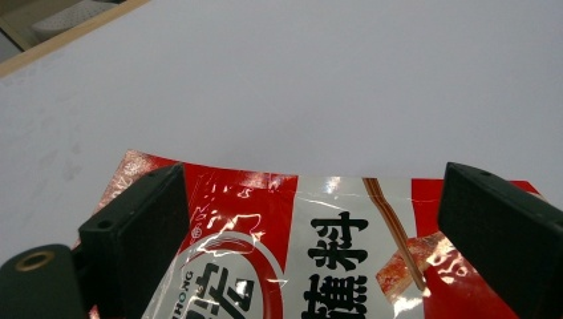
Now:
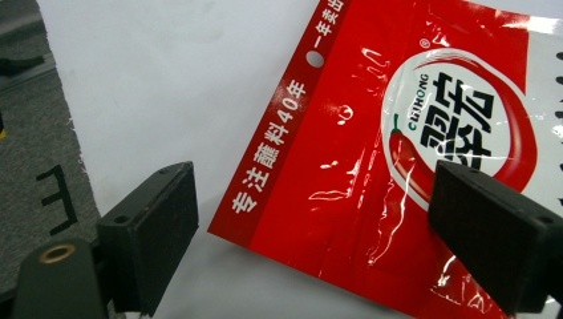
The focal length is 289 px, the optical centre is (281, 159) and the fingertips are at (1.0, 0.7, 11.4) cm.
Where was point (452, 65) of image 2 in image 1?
[220, 251]
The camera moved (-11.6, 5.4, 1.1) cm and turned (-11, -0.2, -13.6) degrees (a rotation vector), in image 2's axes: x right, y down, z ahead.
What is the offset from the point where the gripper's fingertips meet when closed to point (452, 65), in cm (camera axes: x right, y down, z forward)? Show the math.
Same point in image 1: (220, 251)
Lens distortion: small
Without the rotation = (220, 251) rotated by (11, 0.2, 13.6) degrees = (210, 177)
Shift in x = 210 − 452 = -242 px
Pixels from centre = 210 − 281 = -71 px
Depth = (focal length × move right − pixels from centre × move ahead) ÷ shift = (289 × (-11.6) − (-71) × 1.1) ÷ (-242) = (-3352.4 − (-78.1)) ÷ (-242) = -3274.3 ÷ (-242) = 13.5 cm
Right of the camera = (x − centre x) × depth ÷ focal length = (452 − 281) × 13.5 ÷ 289 = 8.0 cm
Down from the camera = (y − centre y) × depth ÷ focal length = (65 − 159) × 13.5 ÷ 289 = -4.4 cm
Offset = (right, down, depth) − fingertips = (8.0, -4.4, 13.5) − (1.0, 0.7, 11.4) = (7.0, -5.1, 2.1) cm
If I closed now, would that point be between the fingertips? no
